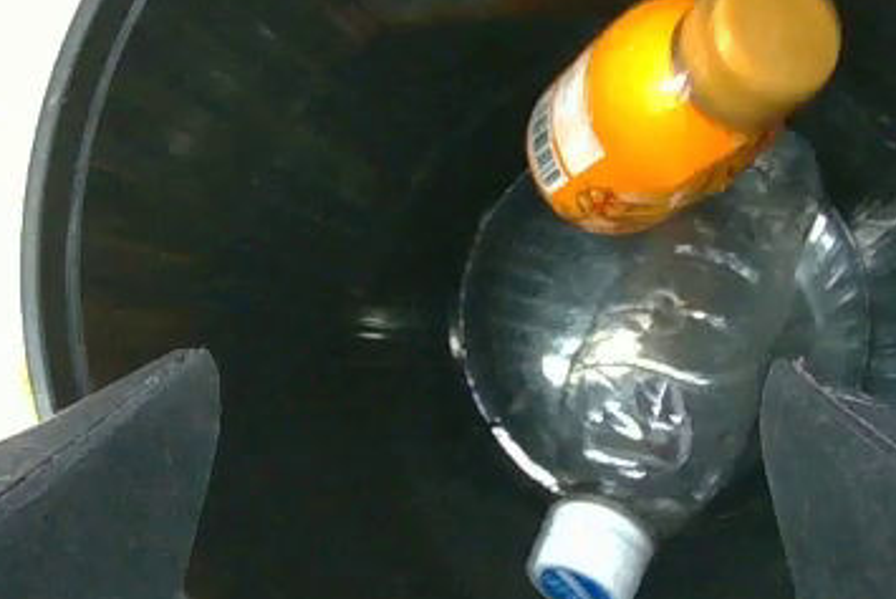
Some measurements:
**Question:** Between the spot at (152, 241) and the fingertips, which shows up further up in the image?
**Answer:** the spot at (152, 241)

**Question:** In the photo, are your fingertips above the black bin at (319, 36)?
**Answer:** no

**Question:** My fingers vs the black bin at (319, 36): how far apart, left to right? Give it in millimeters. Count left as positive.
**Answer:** 49

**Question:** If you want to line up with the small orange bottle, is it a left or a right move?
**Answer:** right

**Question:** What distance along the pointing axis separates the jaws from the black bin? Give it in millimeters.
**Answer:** 138

